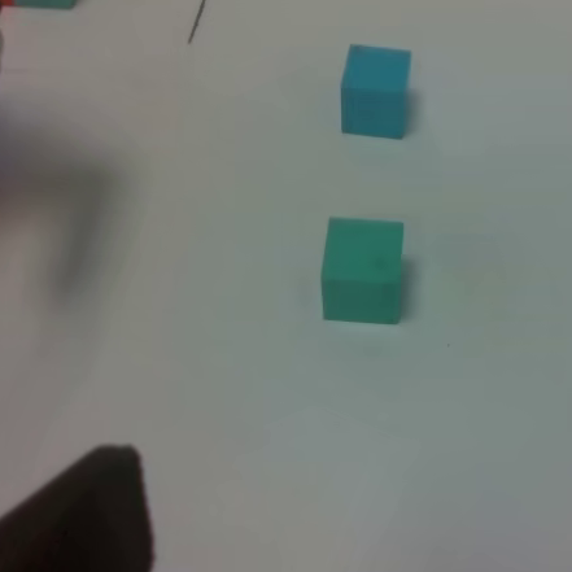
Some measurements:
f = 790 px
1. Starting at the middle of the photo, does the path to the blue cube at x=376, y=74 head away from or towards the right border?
Towards.
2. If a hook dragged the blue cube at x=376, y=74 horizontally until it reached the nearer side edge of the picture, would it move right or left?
Right.
